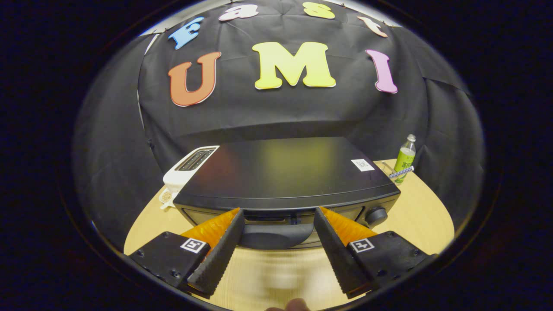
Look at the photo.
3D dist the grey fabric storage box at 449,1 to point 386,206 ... no grey fabric storage box in view
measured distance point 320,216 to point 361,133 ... 60cm
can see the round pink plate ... no
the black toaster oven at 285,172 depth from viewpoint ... 20cm
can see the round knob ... yes
